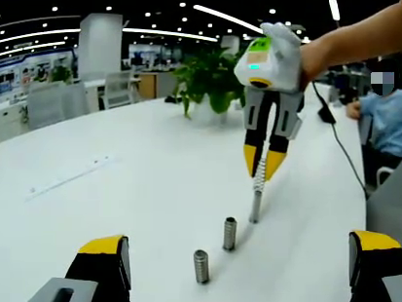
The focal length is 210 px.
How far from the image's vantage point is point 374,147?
36.40 inches

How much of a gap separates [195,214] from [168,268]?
11.6cm

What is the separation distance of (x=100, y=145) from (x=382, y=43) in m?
0.74

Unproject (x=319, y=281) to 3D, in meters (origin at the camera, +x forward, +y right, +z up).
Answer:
(0.196, 0.144, -0.174)

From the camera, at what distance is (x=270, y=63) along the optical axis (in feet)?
0.66

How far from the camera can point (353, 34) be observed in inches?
8.10

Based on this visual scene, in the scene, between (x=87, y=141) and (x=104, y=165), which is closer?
(x=104, y=165)

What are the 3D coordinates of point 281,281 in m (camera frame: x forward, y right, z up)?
(0.209, 0.094, -0.167)

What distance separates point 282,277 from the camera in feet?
0.71

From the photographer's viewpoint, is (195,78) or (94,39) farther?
(94,39)

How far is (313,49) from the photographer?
0.781 ft

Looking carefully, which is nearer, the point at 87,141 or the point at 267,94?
the point at 267,94

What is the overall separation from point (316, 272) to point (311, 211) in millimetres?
138

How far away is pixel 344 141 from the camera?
0.65 metres

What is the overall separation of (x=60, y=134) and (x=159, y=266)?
71.4 cm

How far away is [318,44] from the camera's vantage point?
23.6 centimetres

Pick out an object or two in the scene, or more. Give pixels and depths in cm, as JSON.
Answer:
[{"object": "pins", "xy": [230, 233], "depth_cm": 24.8}]

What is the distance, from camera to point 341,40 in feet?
0.72
